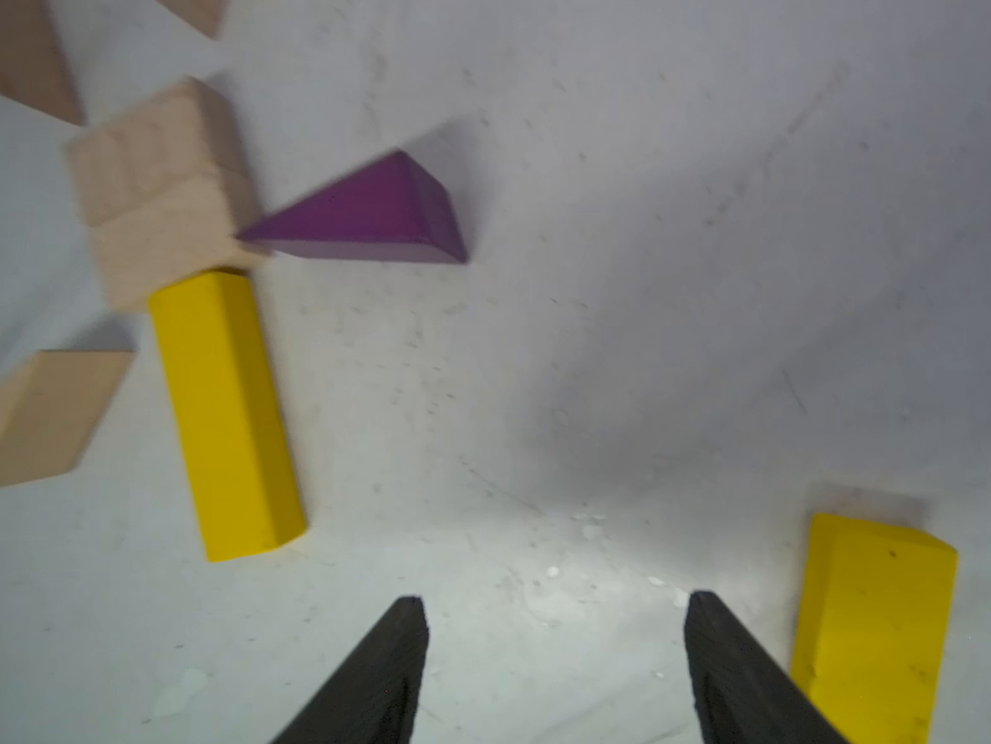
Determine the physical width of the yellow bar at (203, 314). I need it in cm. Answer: Approximately 3.4 centimeters.
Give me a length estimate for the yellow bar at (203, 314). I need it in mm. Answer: It measures roughly 92 millimeters.
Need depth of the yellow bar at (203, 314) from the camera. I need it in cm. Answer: 15.0 centimeters from the camera.
